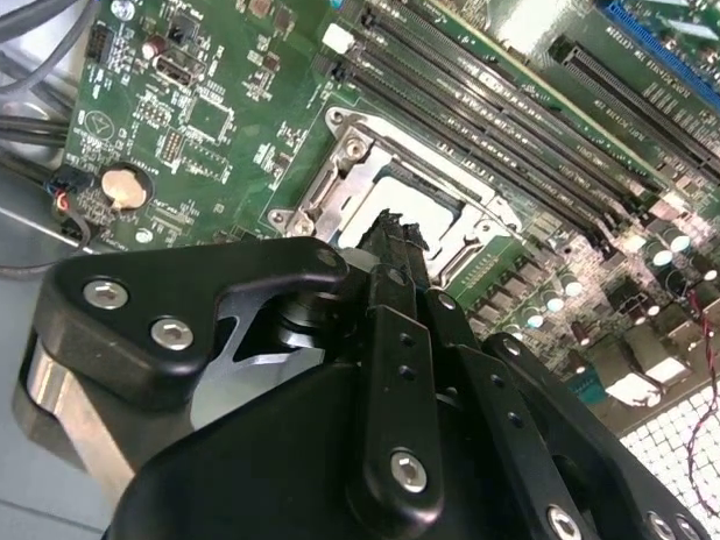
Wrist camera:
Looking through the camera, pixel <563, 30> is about 17 cm away.
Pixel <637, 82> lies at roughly 17 cm from the camera.
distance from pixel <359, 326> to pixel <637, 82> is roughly 15 cm
